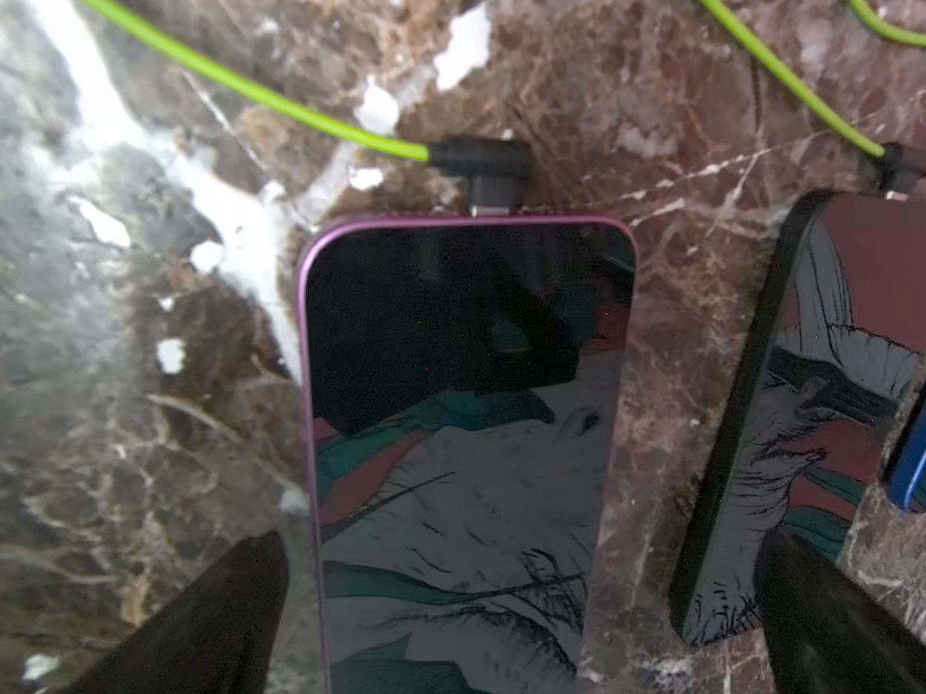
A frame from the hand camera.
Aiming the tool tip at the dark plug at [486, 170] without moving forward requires 0.6 cm to the left and 6.3 cm up.
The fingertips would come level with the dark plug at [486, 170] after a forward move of 3.1 cm.
